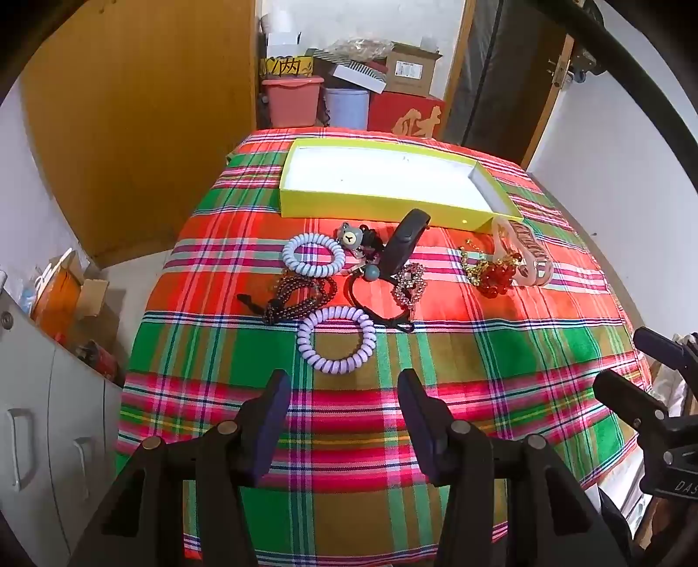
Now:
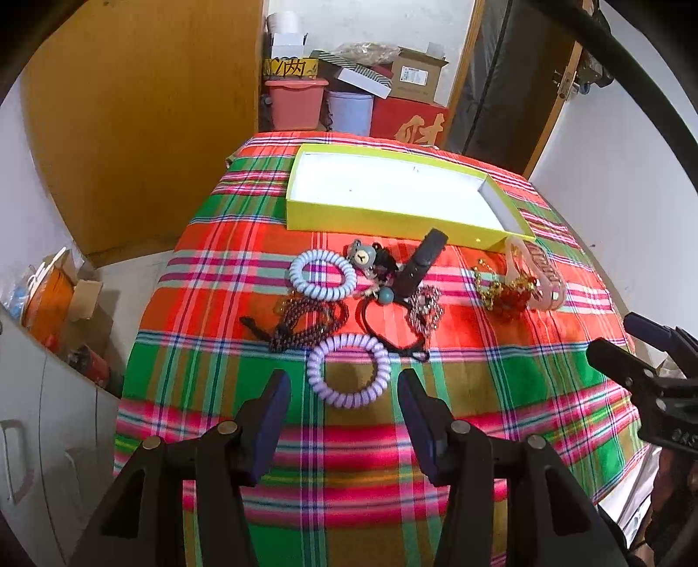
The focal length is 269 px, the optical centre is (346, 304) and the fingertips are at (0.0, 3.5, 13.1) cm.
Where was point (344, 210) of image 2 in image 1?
[335, 197]
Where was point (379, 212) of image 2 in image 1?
[368, 198]
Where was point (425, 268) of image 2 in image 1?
[407, 244]
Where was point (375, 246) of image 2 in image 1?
[362, 227]
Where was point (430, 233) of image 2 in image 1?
[411, 212]
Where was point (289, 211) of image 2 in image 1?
[283, 200]
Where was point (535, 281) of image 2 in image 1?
[520, 257]
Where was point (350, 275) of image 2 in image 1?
[339, 255]
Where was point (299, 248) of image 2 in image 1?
[292, 232]
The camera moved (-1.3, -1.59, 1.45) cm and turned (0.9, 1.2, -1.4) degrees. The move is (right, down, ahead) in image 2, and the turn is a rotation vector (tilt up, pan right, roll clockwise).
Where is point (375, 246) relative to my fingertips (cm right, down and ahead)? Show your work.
Match in image 1: (362, 227)
Lens distortion: small
Without the rotation = (362, 227) rotated by (-0.9, -1.2, 1.4) degrees = (358, 232)
Disparity in x = 358 − 375 = -17 px
Pixels from centre = 358 − 346 = 12 px
Depth = (focal length × move right − pixels from centre × move ahead) / disparity = (269 × (-1.3) − 12 × 1.45) / (-17) = (-349.7 − 17.4) / (-17) = -367.1 / (-17) = 21.6 cm
Right of the camera ≈ 2.4 cm
Down from the camera ≈ -4.8 cm
From the fingertips = (right, down, depth) − fingertips = (2.4, -4.8, 21.6) − (0.0, 3.5, 13.1) = (2.4, -8.3, 8.5) cm
If I closed now, would that point be between the fingertips? no
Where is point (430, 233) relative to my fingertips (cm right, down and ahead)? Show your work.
Match in image 1: (411, 212)
Lens distortion: small
Without the rotation = (411, 212) rotated by (-0.9, -1.2, 1.4) degrees = (407, 219)
Disparity in x = 407 − 430 = -23 px
Pixels from centre = 407 − 346 = 61 px
Depth = (focal length × move right − pixels from centre × move ahead) / disparity = (269 × (-1.3) − 61 × 1.45) / (-23) = (-349.7 − 88.45) / (-23) = -438.15 / (-23) = 19.1 cm
Right of the camera ≈ 6.4 cm
Down from the camera ≈ -5.3 cm
From the fingertips = (right, down, depth) − fingertips = (6.4, -5.3, 19.1) − (0.0, 3.5, 13.1) = (6.4, -8.8, 6.0) cm
If I closed now, would that point be between the fingertips? no
